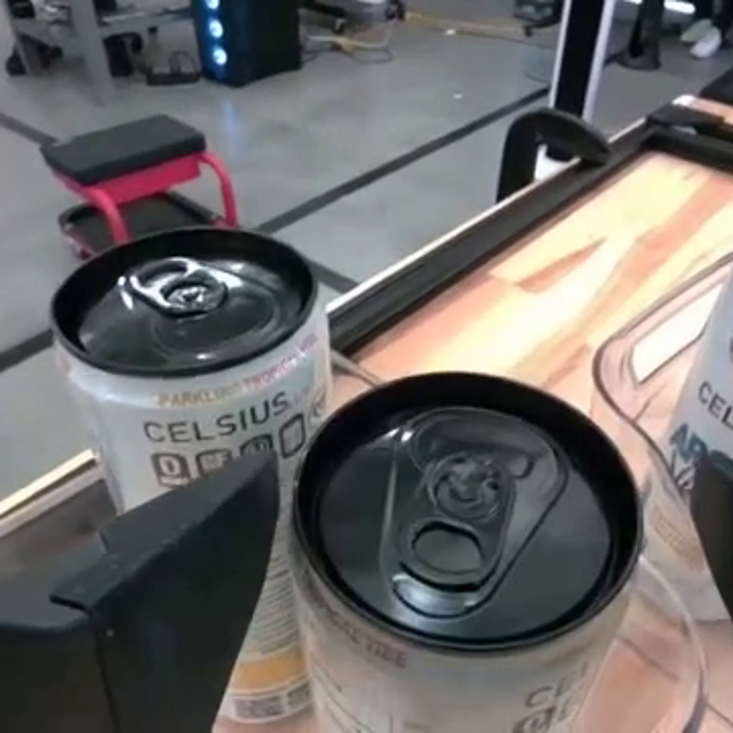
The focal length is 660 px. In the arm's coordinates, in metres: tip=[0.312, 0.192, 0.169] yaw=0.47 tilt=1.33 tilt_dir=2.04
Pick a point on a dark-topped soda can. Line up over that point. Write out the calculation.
Dark-topped soda can: pixel (461, 508)
Where the gripper would land: (490, 487)
Offset right in the image ≈ -0.005 m
Offset up in the image ≈ -0.005 m
Image right, in the arm's axes = (cos(yaw), sin(yaw)) = (cos(0.47), sin(0.47)) = (0.892, 0.453)
Image up, in the arm's axes = (-sin(yaw), cos(yaw)) = (-0.453, 0.892)
Move = offset right × image right + offset up × image up = -0.005 × (0.892, 0.453) + (-0.005) × (-0.453, 0.892) = (-0.002, -0.007) m
Goal = tip + move = (0.312, 0.192) + (-0.002, -0.007) = (0.310, 0.185) m
Distance to move = √((-0.002)² + (-0.007)²) = 0.007 m
Lined up before moving (within 0.02 m)? 0.007 < 0.02, so yes
